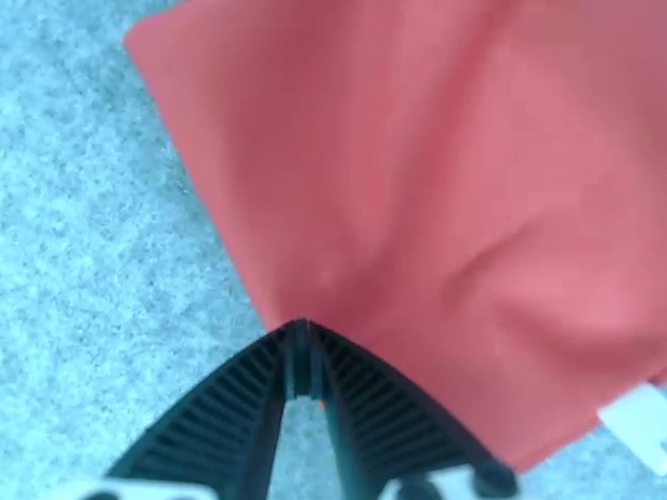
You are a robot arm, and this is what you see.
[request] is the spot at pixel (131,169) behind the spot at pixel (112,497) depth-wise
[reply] Yes.
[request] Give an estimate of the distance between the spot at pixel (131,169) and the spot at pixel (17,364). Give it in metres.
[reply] 0.075
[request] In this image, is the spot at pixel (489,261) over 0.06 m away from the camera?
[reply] Yes.
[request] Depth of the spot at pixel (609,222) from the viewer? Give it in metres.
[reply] 0.119
